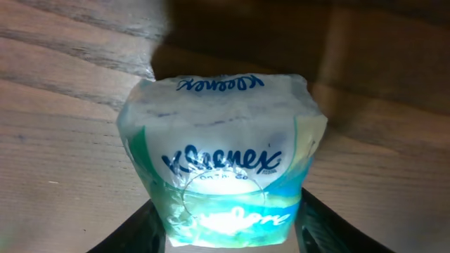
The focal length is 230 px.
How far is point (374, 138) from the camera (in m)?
0.092
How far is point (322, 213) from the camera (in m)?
0.070
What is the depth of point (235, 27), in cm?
6.5
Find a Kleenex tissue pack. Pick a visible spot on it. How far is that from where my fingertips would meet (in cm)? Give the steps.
Where the fingertips would meet: pixel (222, 209), depth ≈ 9.5 cm
Kleenex tissue pack: pixel (221, 133), depth ≈ 5.5 cm
Forward = object depth − fingertip depth = 5.5 − 9.5 = -4.0 cm
Right of the fingertips ≈ 0.0 cm
Down from the fingertips ≈ -3.3 cm
Straight-line distance = √(forward² + right² + down²) = √((-4.0)² + 0.0² + (-3.3)²) = 5.2 cm
